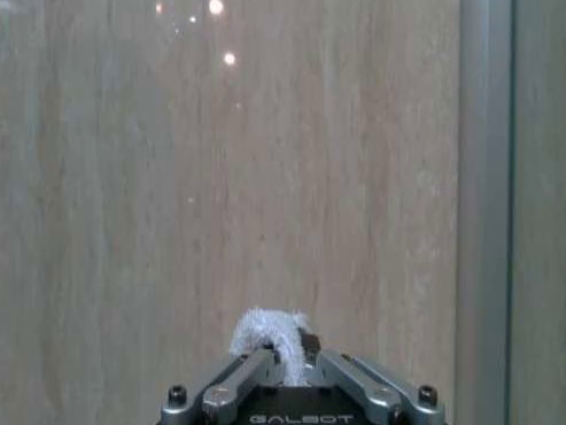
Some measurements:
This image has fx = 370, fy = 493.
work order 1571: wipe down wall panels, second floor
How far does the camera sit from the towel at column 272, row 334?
Approximately 18.4 centimeters.
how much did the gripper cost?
can't tell its price from the photo.
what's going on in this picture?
a robot gripper is holding a fluffy white cloth-like item in front of a shiny, beige wood-grain or stone-look surface with a grey vertical strip on the right.
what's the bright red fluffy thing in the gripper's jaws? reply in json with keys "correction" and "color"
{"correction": "the fluffy thing in the jaws isn't red", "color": "white"}
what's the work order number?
it's 1571
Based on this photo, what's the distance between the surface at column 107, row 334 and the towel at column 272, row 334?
roughly 25.9 centimeters
